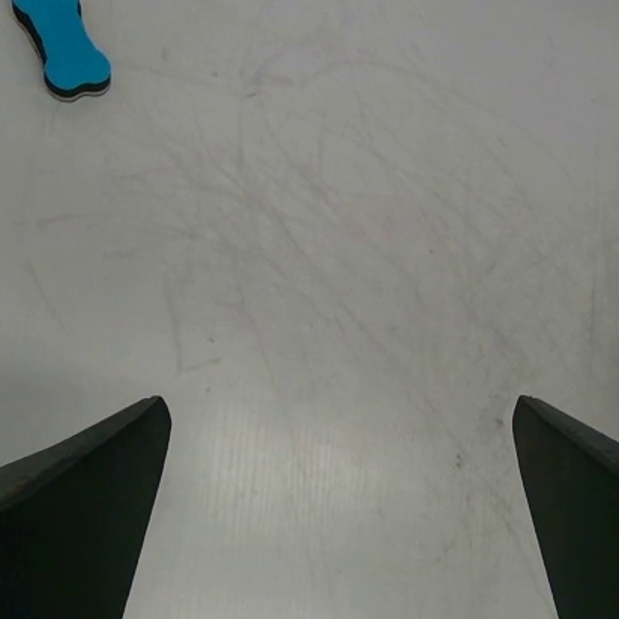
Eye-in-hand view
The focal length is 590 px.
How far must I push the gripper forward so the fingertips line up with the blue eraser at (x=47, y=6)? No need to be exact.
approximately 30 cm
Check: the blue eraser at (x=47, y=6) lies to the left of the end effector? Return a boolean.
true
